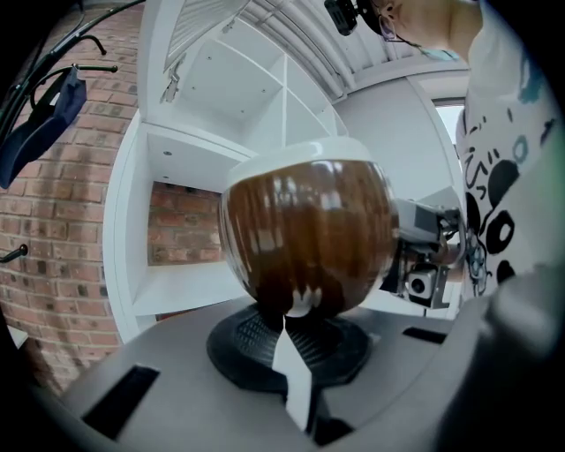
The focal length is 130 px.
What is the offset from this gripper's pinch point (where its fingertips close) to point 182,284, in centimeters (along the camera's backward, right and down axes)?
(-9.6, -19.8, 5.8)

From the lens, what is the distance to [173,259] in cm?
36.2

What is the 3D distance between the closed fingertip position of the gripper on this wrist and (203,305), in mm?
156

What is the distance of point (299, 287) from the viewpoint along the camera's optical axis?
63mm

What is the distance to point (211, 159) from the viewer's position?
20.8cm

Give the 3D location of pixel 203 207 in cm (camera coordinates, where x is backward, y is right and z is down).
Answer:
(-43.8, -28.6, -6.5)

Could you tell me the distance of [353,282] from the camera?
60 millimetres

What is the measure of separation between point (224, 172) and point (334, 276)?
291 mm

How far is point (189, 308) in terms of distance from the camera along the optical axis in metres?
0.152

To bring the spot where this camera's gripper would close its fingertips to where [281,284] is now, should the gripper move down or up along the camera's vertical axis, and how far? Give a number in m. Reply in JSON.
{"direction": "up", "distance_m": 0.023}

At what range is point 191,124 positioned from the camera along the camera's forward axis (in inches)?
12.99

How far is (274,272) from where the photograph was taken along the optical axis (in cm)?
6.4

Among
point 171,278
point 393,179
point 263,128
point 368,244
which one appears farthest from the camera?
point 393,179

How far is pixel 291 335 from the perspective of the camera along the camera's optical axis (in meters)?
0.091

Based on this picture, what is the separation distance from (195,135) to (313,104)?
82.7cm

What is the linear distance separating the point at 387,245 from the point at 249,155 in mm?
255

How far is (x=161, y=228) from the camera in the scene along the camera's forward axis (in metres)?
0.339

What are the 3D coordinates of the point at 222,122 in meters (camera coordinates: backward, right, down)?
(-0.408, -0.232, -0.396)

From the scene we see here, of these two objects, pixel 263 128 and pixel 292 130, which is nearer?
pixel 263 128

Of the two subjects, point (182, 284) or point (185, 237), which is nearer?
point (182, 284)

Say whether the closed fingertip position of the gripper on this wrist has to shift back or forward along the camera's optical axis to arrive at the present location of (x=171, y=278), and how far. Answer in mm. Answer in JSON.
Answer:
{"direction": "forward", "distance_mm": 113}

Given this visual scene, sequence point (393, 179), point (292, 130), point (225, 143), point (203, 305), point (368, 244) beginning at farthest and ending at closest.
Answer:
point (393, 179) > point (292, 130) > point (225, 143) > point (203, 305) > point (368, 244)

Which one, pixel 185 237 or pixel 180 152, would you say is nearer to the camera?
pixel 180 152

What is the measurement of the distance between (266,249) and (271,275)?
1.5cm

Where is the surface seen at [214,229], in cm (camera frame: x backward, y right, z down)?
(-47.1, -25.6, 1.5)

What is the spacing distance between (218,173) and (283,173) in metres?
0.268

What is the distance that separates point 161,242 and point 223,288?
31.0 centimetres
